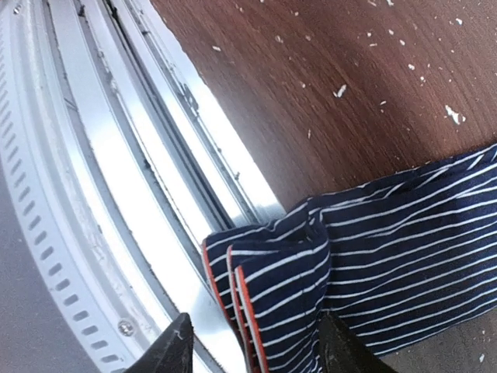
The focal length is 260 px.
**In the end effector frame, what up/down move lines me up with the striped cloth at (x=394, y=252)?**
Offset is 0.7 inches up.

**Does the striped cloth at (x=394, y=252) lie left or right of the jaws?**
Right, no doubt.

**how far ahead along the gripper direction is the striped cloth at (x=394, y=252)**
About 0.8 inches, forward only.

